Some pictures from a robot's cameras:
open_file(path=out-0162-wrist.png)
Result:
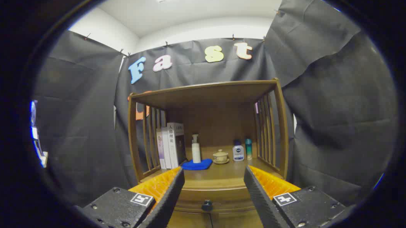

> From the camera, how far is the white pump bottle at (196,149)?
25.1 inches
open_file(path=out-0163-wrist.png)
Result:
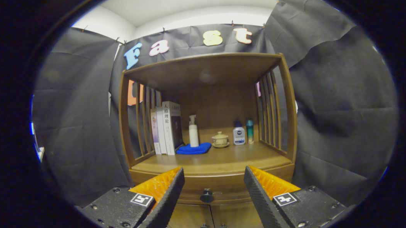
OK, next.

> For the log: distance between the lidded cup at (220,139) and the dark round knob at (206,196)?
12.9 inches
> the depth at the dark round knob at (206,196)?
10.2 inches
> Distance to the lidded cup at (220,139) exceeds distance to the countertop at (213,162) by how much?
6.6 inches
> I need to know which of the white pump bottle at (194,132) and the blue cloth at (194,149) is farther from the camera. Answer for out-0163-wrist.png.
the white pump bottle
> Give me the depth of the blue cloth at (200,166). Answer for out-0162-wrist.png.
21.2 inches
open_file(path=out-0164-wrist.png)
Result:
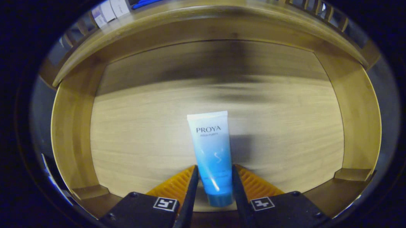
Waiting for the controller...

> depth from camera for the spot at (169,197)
2.8 inches
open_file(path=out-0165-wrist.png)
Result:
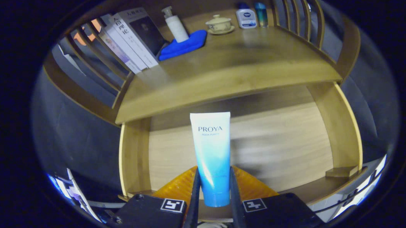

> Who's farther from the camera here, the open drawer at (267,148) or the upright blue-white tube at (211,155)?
the open drawer
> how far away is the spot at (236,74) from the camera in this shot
7.8 inches
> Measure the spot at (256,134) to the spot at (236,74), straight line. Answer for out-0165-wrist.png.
5.9 inches
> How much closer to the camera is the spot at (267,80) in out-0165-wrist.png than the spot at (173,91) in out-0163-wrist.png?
19.8 inches
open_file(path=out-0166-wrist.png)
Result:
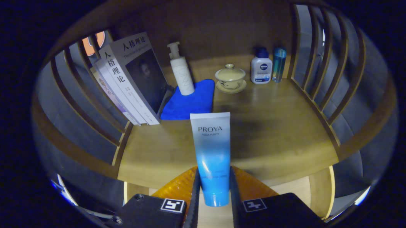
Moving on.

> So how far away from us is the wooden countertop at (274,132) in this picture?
8.5 inches
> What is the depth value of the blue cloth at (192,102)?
12.1 inches
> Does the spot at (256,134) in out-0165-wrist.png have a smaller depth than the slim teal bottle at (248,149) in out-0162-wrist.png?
yes
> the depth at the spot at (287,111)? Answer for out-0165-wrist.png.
9.6 inches
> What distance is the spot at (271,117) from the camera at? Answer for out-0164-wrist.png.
5.3 inches
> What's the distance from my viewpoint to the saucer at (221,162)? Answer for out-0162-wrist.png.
22.8 inches
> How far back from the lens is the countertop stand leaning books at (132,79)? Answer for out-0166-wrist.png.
8.6 inches
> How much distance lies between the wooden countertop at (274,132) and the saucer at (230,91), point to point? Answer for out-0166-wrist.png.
6.5 inches
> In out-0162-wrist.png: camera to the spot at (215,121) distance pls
27.3 inches
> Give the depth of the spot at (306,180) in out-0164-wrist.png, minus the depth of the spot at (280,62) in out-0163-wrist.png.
-8.4 inches
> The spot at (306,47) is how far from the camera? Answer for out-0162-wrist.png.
19.8 inches
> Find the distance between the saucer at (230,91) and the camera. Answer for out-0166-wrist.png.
12.5 inches
